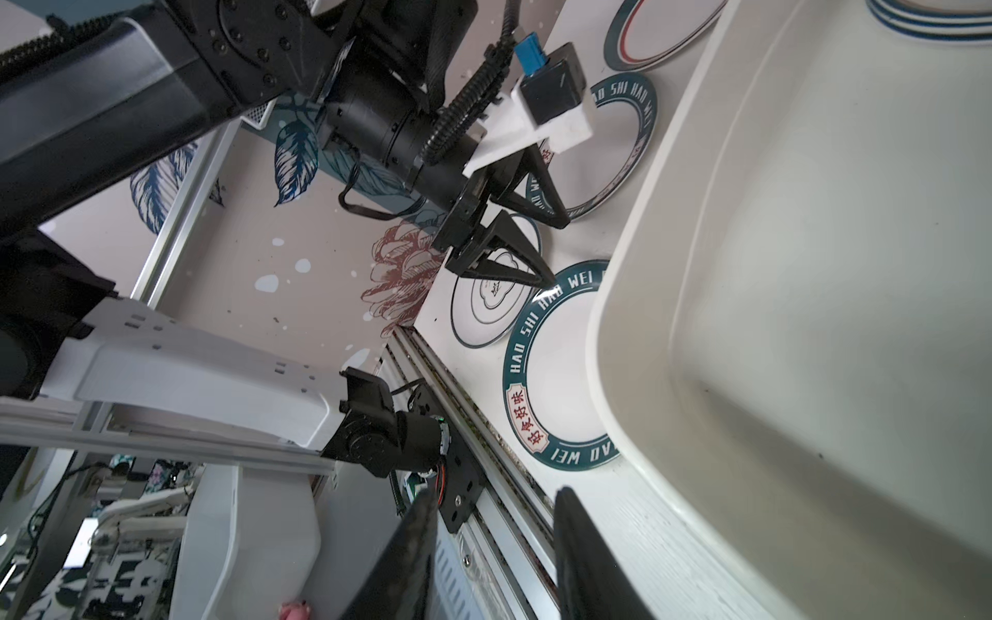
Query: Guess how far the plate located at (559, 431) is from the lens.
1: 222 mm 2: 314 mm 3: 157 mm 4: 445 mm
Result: 2
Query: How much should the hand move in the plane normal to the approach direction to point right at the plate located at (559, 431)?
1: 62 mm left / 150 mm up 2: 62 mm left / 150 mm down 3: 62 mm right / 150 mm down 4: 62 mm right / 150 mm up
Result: 3
